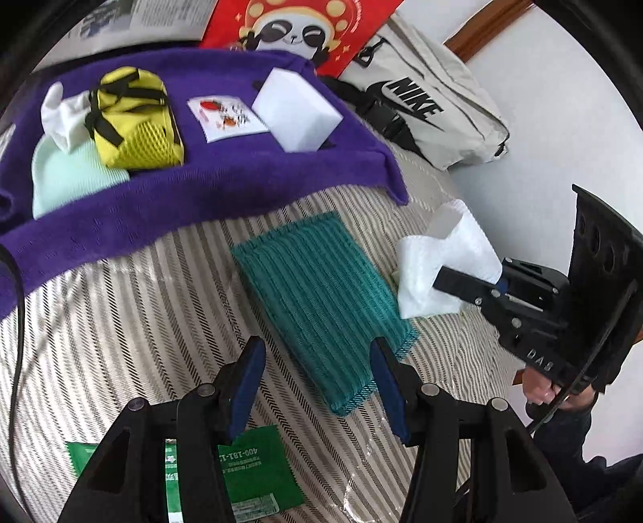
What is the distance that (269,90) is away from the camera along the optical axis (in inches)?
6.98

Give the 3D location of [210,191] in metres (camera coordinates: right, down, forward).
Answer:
(-0.061, -0.050, 0.124)

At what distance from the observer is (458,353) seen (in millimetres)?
219

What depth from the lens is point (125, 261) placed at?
0.108 m

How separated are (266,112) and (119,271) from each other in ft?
0.598

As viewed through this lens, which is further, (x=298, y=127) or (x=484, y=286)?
(x=298, y=127)

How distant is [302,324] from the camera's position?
0.430 ft

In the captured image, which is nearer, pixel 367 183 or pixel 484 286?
pixel 484 286

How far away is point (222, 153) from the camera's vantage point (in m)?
0.162

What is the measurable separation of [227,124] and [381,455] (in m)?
0.285

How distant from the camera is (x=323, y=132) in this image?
0.182 meters

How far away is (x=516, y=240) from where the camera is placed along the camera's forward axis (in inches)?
19.00

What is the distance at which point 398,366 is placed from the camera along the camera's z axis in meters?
0.091

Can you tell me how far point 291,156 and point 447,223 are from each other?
113mm

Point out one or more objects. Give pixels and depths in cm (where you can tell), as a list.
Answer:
- white foam block [297,108]: 16.9 cm
- green leaflet [257,479]: 9.5 cm
- yellow mesh pouch [137,120]
- white textured cloth [446,257]: 14.7 cm
- small printed packet [227,118]: 17.2 cm
- purple towel [201,192]: 12.1 cm

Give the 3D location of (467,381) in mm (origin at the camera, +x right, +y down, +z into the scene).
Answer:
(161, 110, 213)

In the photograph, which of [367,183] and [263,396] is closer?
[263,396]

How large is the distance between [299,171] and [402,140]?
0.908 ft
